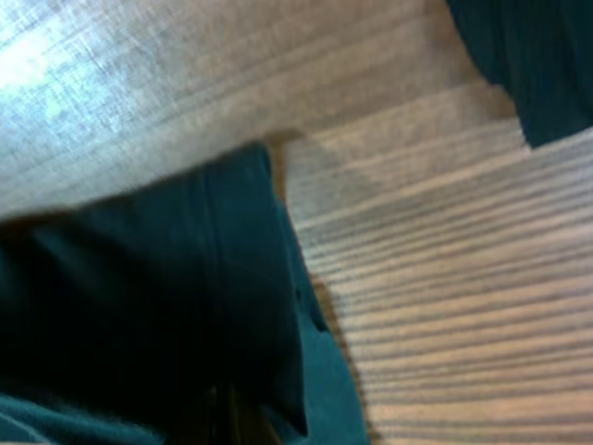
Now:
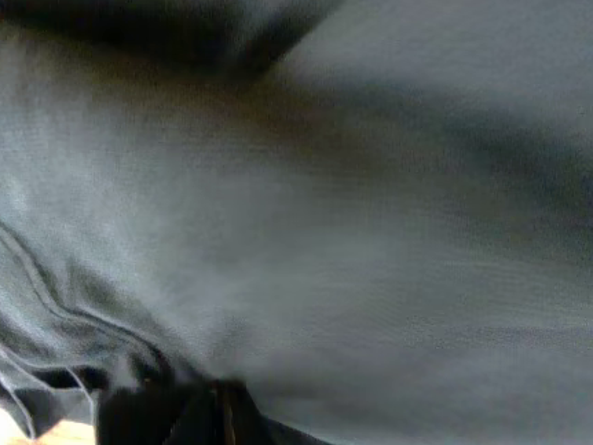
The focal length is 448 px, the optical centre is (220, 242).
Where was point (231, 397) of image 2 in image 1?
on the gripper
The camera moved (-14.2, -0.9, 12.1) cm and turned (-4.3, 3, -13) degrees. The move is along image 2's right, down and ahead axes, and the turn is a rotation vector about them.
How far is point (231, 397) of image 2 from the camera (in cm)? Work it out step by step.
In image 1: it moves with the camera, so can't triangulate
Depth ≈ 8.3 cm
